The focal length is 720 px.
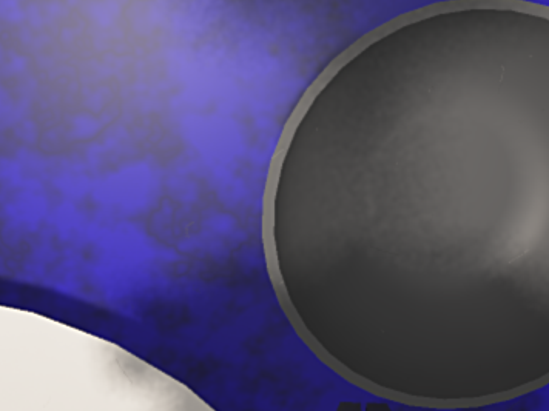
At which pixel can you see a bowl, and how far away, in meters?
[466, 202], 0.219 meters

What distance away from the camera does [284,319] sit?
22.8cm

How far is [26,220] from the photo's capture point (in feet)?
0.690

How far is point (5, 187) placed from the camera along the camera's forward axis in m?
0.207

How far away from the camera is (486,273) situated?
225mm

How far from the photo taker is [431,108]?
0.209 metres

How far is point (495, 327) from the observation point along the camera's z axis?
219 millimetres

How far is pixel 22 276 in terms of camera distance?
0.215 metres
